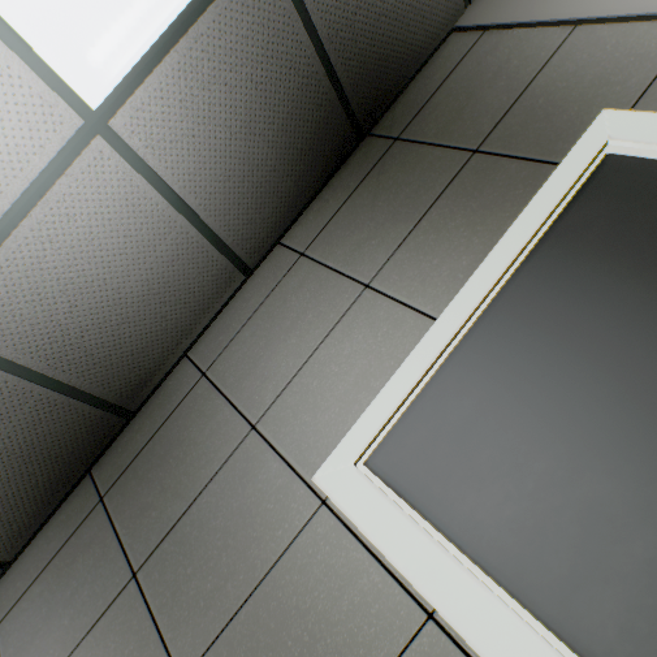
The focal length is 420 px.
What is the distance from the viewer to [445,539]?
4.14 feet

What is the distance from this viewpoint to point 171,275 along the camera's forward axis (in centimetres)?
201

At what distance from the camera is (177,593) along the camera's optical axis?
1.57m

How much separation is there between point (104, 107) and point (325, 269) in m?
1.11

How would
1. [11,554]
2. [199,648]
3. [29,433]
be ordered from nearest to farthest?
[199,648], [29,433], [11,554]

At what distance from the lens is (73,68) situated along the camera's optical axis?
1475mm

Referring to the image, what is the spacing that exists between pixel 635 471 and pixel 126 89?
211cm

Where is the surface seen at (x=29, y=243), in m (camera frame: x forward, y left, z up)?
(1.58, 1.16, 0.32)

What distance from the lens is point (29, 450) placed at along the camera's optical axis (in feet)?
6.19

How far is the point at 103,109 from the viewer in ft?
5.22

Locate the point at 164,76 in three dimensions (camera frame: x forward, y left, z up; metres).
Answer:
(1.67, 0.65, 0.98)

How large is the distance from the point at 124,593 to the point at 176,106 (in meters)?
2.06

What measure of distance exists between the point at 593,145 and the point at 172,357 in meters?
2.12

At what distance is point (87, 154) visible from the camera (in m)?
1.60

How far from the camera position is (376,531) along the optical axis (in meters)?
1.34

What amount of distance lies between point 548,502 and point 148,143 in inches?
75.9

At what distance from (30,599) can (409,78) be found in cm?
340

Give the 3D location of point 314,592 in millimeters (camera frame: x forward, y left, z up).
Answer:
(1351, 50, -895)

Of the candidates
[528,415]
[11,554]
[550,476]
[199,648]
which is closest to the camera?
[550,476]

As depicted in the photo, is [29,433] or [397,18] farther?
[397,18]

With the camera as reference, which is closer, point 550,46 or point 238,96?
point 238,96

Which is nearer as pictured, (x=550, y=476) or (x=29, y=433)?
(x=550, y=476)

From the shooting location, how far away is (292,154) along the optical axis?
7.18ft
